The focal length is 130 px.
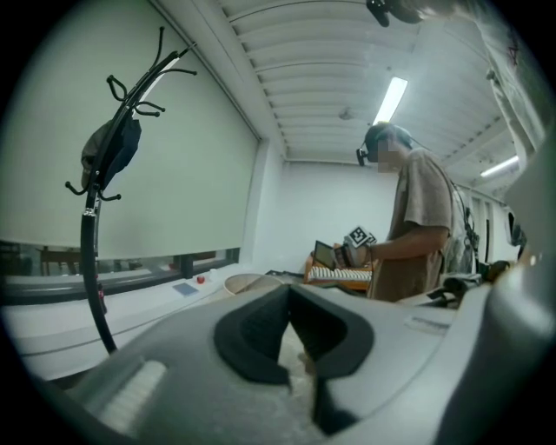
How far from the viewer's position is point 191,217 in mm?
1090

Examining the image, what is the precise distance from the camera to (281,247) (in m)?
2.945

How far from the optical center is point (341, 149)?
8.593 ft

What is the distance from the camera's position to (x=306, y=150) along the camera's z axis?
2918 millimetres

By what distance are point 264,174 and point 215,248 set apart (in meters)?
1.360

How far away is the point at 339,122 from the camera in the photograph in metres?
1.872

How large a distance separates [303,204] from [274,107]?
1997 millimetres

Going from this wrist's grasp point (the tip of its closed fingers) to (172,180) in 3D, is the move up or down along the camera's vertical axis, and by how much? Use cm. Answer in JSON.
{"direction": "up", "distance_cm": 38.4}

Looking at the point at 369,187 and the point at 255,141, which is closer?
the point at 255,141

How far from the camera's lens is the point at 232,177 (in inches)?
63.44

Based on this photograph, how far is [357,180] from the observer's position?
2.788m

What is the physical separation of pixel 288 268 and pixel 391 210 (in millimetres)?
2767

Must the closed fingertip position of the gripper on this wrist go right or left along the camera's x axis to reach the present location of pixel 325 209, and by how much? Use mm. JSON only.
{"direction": "right", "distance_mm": 909}

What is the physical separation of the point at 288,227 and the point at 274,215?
41.9cm

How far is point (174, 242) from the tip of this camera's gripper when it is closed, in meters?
1.254

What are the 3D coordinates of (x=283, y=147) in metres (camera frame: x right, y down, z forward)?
(-0.013, -1.610, 2.649)

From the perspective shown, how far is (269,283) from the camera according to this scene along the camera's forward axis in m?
1.399

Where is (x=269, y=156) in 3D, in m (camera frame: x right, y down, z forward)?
(-0.258, -1.151, 2.210)

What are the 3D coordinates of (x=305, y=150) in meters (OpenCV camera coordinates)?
(0.506, -1.690, 2.922)

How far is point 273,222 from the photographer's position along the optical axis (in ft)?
9.027

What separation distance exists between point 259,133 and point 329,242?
2561 mm

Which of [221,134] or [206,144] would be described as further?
[221,134]

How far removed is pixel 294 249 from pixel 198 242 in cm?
207.8

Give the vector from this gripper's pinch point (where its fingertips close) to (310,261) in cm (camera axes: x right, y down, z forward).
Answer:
(47.5, 68.2, 222.4)

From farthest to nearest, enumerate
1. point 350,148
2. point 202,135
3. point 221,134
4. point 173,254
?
point 350,148 → point 221,134 → point 202,135 → point 173,254

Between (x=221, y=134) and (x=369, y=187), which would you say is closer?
(x=221, y=134)

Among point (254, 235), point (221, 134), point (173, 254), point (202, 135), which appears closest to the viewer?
point (173, 254)
